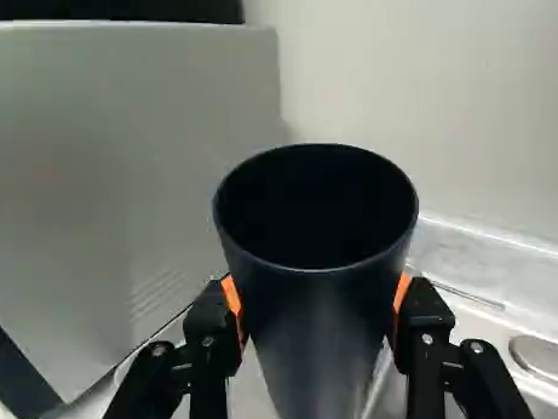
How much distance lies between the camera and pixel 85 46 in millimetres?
216

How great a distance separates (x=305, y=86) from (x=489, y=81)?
0.248m

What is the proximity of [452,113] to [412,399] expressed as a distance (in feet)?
1.152

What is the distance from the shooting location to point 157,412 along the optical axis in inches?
4.57

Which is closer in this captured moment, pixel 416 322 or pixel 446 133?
pixel 416 322

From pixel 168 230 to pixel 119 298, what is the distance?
76 mm

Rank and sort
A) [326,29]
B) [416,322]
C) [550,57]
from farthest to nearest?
[326,29], [550,57], [416,322]

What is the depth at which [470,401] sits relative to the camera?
0.102 metres

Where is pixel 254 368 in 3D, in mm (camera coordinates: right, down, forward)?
(-26, 174, 319)

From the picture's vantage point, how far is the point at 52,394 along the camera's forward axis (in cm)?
26.4

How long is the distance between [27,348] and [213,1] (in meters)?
0.362

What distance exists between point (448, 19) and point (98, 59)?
345 mm

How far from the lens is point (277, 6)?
0.420 metres

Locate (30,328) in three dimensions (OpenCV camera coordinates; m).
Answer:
(-0.185, 0.090, 0.236)

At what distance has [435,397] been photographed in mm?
93

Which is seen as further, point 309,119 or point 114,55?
point 309,119

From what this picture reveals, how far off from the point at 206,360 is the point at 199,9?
0.334m

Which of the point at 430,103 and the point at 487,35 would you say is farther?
the point at 430,103

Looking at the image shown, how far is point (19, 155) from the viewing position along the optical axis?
0.670 feet

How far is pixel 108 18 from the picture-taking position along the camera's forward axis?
0.247 m

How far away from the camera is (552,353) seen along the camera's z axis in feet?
0.936

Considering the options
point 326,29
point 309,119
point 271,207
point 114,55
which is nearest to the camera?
point 271,207

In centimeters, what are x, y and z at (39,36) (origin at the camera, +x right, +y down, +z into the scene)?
(-14.8, -10.7, 19.5)
